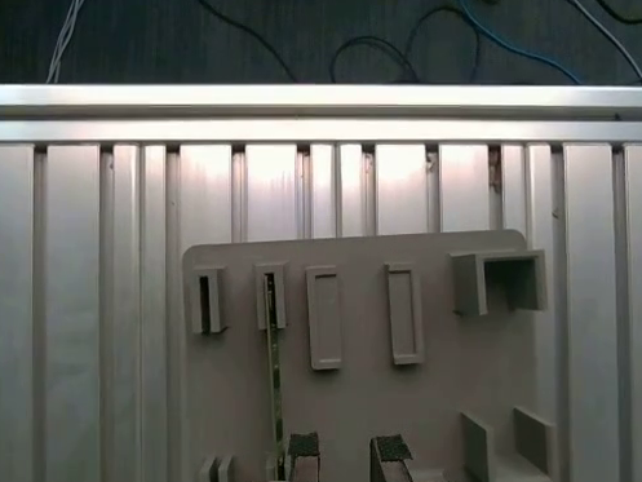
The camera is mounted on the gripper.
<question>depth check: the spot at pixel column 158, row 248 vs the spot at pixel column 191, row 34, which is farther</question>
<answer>the spot at pixel column 191, row 34</answer>
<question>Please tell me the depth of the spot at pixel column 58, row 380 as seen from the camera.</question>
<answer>approx. 297 millimeters</answer>
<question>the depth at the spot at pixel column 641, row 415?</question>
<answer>approx. 315 millimeters</answer>
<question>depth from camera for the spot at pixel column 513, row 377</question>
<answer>approx. 306 millimeters</answer>
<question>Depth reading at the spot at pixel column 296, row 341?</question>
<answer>approx. 299 millimeters</answer>
